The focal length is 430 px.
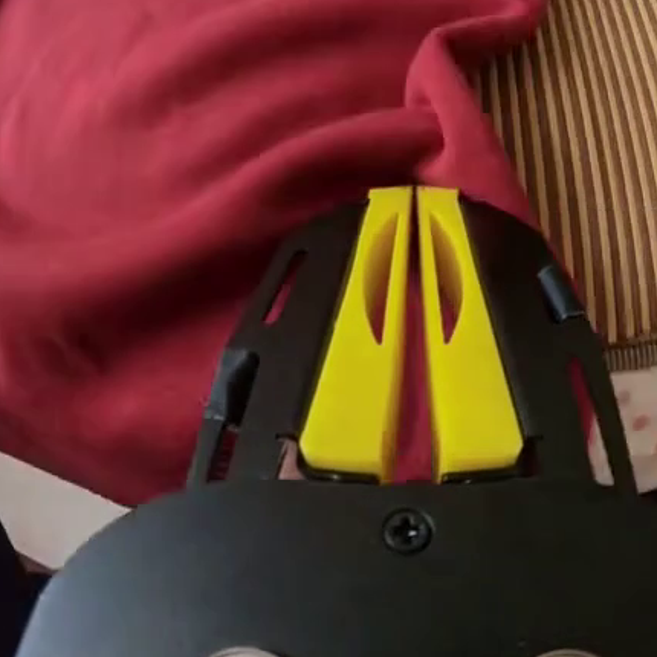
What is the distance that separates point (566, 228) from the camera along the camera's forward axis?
0.172 meters

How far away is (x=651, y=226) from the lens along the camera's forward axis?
0.528 feet

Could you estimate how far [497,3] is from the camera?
16.2 centimetres

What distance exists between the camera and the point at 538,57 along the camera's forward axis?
6.89 inches
